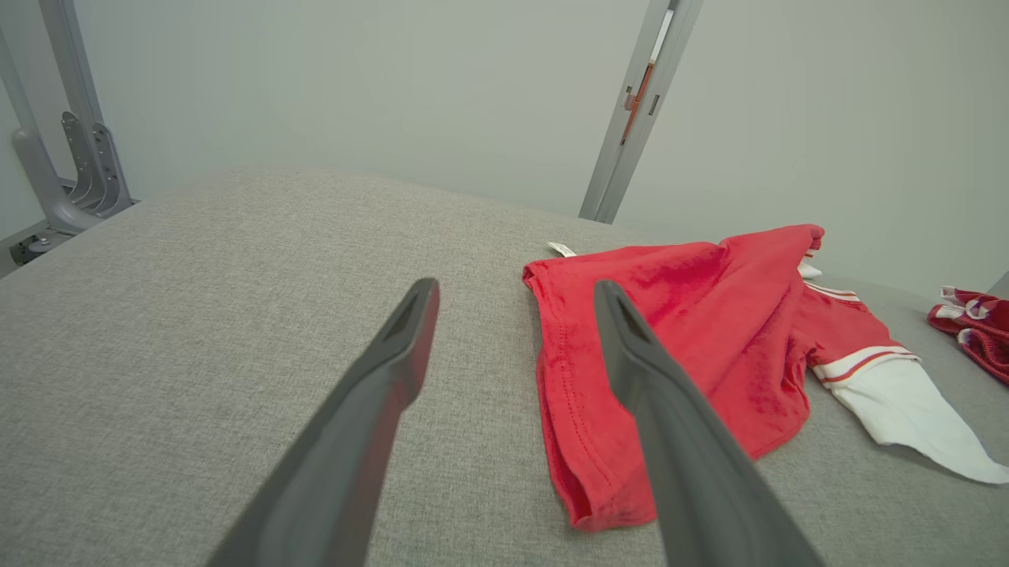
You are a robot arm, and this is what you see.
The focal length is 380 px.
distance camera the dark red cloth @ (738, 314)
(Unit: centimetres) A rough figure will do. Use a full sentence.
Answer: The estimated depth of the dark red cloth @ (738, 314) from the camera is 29 cm.
